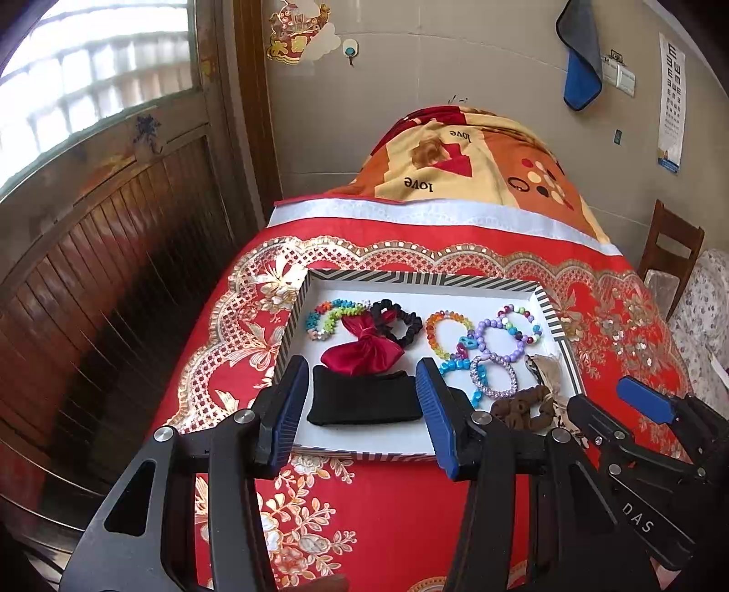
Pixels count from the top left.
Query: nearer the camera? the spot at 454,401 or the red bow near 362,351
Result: the spot at 454,401
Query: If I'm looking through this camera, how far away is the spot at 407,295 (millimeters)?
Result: 371 millimeters
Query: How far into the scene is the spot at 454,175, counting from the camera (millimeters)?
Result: 452 millimeters
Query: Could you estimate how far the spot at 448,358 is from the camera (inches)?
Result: 11.8 inches
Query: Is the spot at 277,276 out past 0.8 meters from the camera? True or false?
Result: false
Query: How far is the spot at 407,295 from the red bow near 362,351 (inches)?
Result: 4.7 inches
